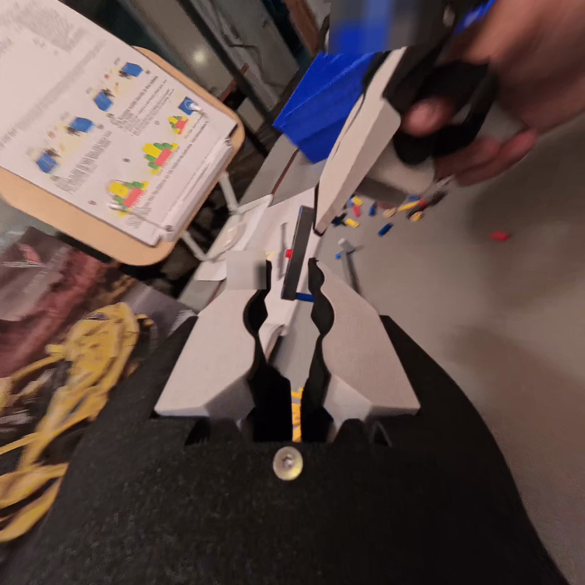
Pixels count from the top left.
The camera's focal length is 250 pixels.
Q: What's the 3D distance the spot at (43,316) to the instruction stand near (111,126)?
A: 305 mm
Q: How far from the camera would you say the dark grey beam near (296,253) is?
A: 140 mm
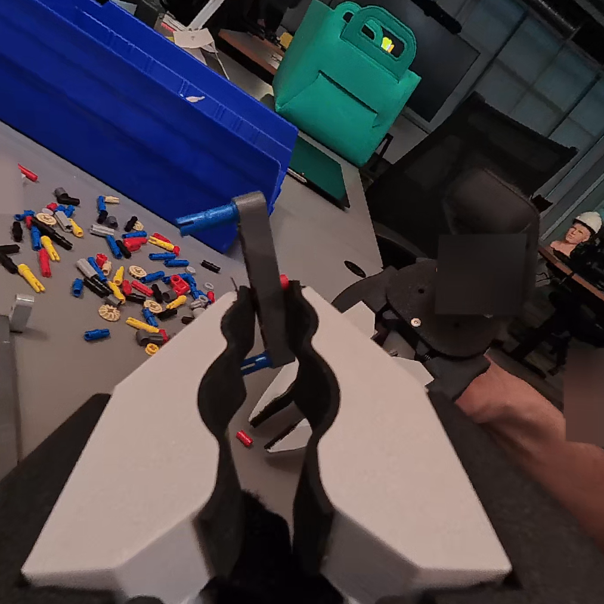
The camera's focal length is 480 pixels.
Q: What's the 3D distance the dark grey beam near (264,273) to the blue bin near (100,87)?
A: 338 mm
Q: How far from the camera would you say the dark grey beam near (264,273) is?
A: 133 mm
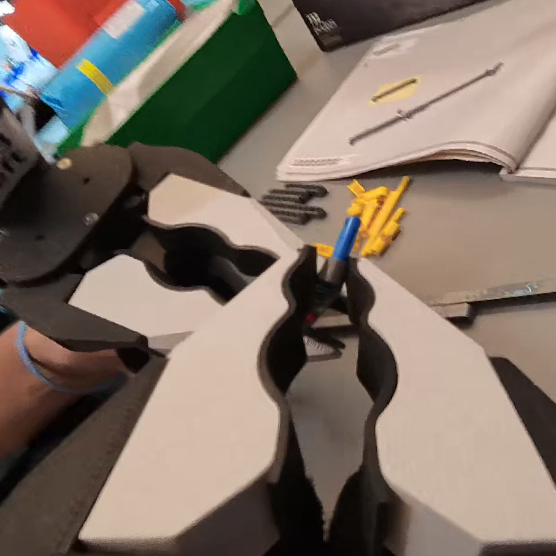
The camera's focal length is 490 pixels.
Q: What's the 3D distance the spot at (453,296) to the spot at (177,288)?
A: 147 mm
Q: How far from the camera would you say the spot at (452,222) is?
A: 296 mm
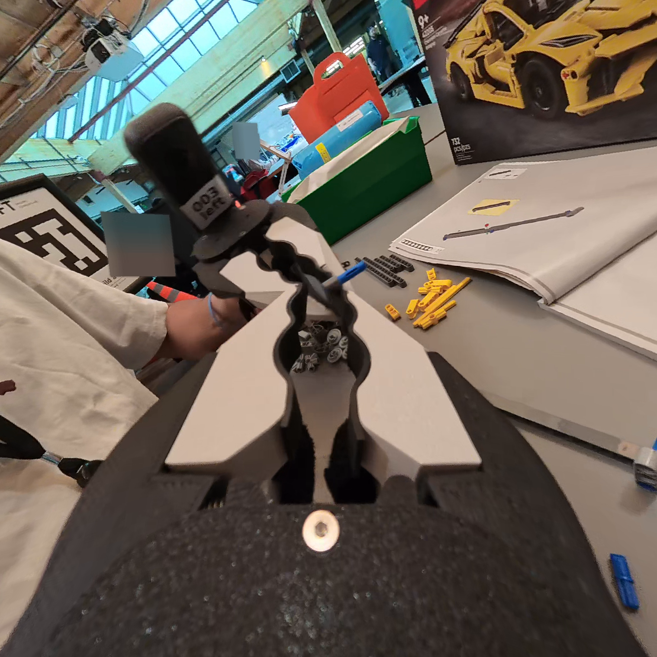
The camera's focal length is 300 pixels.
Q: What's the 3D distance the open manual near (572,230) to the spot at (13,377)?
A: 523 mm
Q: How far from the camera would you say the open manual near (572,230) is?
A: 241 mm
